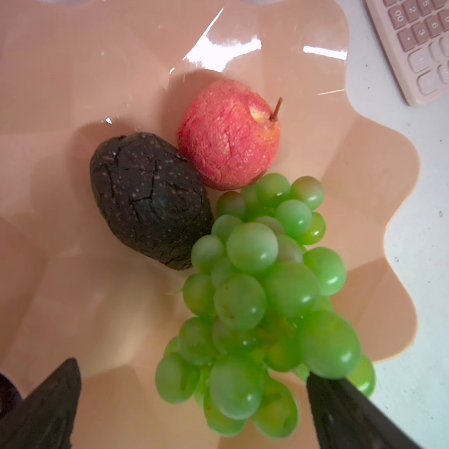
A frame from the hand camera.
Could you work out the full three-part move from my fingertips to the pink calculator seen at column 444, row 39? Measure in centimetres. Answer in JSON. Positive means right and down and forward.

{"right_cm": 25.7, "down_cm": -13.0, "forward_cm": 25.2}

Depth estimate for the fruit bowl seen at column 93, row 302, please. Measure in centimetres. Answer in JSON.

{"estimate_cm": 15.1}

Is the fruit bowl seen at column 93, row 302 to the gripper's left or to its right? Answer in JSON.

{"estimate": "left"}

